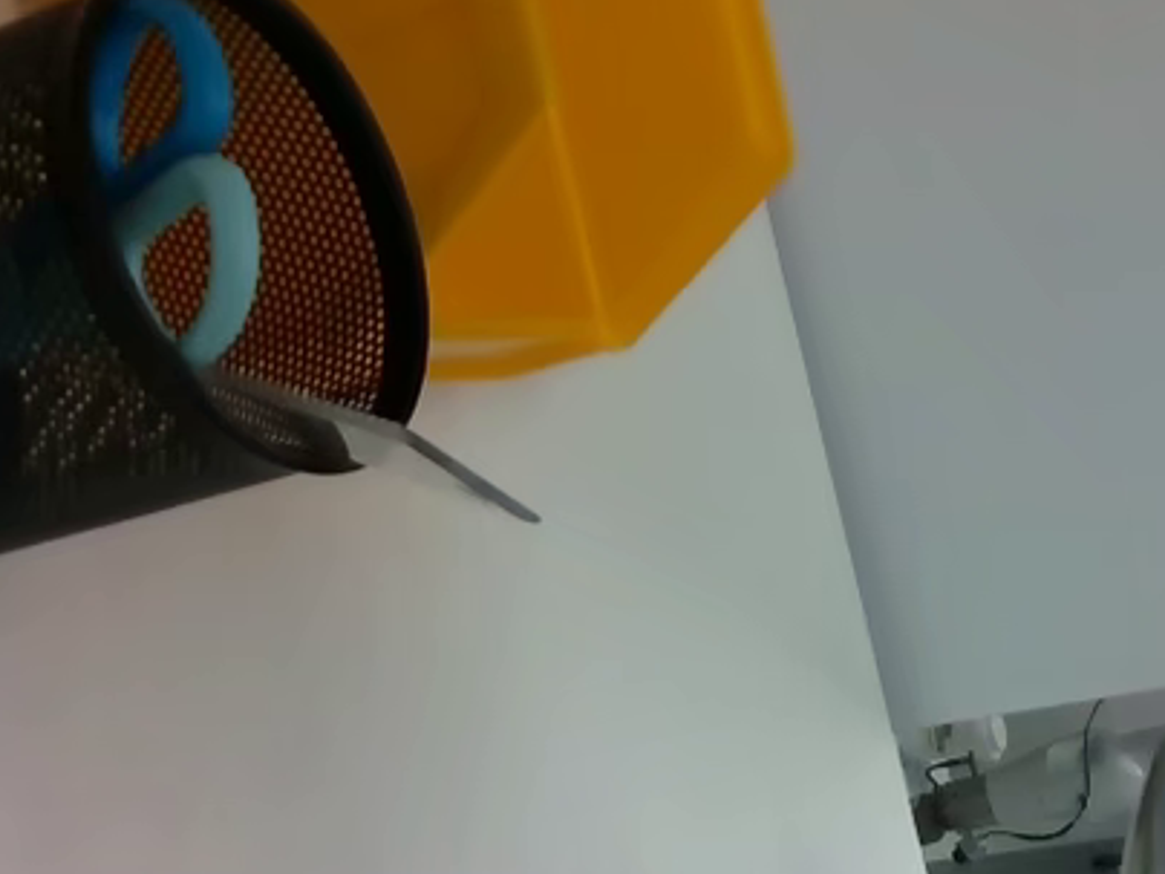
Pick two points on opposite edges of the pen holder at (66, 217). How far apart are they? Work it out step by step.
Real size ≈ 7.7 cm
Edges: (19, 20), (138, 514)
Size in pixels = √((138 - 19)² + (514 - 20)²) = 508 px
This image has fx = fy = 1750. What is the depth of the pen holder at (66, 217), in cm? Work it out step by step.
Depth = focal length · real size / size in pixels = 1750 · 7.7 / 508 = 26.5 cm
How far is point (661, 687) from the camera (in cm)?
59.5
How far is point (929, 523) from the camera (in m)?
0.796
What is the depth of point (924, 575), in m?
0.802
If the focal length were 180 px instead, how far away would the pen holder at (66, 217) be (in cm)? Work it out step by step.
Depth = focal length · real size / size in pixels = 180 · 7.7 / 508 = 2.7 cm
